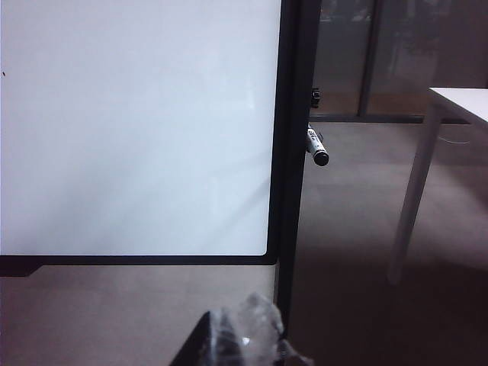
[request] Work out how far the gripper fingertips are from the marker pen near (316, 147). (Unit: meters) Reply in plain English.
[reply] Straight-line range from the fingertips to the marker pen near (316, 147): 0.310m.
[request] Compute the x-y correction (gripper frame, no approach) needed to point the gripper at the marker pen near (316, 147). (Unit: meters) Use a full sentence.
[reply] The sideways and vertical offset from the gripper's axis to the marker pen near (316, 147) is 0.079m right and 0.087m down.
